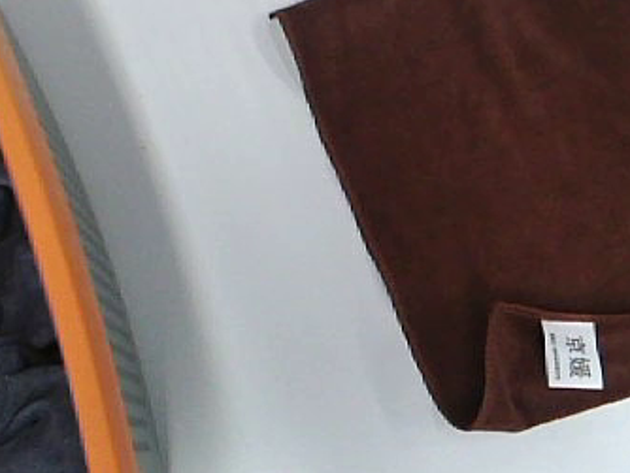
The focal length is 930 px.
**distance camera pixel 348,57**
about 0.512 m

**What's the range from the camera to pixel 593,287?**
about 0.486 m

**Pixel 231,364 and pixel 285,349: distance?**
about 0.029 m

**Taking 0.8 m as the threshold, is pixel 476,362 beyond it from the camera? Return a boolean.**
false

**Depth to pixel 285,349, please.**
about 0.484 m

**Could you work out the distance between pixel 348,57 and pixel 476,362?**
about 0.179 m

